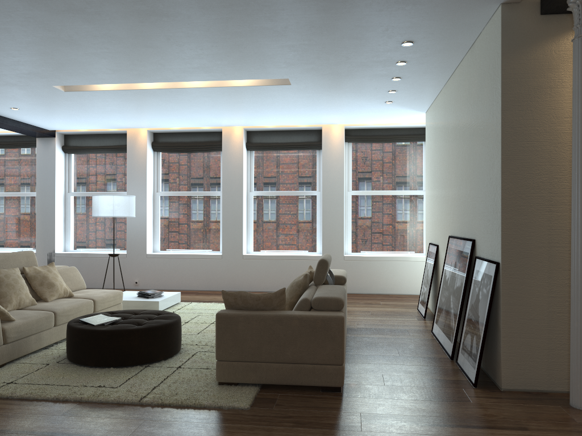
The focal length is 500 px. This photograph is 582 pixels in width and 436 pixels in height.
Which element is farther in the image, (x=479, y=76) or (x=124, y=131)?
(x=124, y=131)

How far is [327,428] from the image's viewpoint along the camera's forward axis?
3.17m

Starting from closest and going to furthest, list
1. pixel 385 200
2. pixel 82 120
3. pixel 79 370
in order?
pixel 79 370, pixel 82 120, pixel 385 200

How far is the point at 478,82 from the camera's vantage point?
181 inches

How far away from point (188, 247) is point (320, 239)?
253 cm

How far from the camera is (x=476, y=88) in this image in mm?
4671

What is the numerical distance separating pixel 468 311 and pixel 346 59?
2801mm

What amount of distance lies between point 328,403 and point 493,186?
7.13 feet

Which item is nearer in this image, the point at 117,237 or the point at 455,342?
the point at 455,342

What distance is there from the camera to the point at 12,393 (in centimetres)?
373

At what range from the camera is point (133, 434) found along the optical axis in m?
3.08

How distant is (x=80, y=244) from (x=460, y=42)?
807 cm

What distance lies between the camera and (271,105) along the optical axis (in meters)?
7.42

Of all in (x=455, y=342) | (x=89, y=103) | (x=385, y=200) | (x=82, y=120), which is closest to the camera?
(x=455, y=342)

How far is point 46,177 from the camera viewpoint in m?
9.69

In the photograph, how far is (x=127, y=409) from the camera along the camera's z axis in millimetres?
3481

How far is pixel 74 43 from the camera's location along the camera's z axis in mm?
4824

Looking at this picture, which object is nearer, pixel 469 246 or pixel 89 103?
pixel 469 246

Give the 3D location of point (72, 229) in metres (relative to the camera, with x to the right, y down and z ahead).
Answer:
(-4.33, 0.22, 9.98)

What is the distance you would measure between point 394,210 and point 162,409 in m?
6.56

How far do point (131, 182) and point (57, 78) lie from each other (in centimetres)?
363

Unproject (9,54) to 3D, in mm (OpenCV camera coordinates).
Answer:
(-2859, -1668, 5127)

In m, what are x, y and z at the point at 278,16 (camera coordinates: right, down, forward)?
(-0.10, -1.67, 4.15)
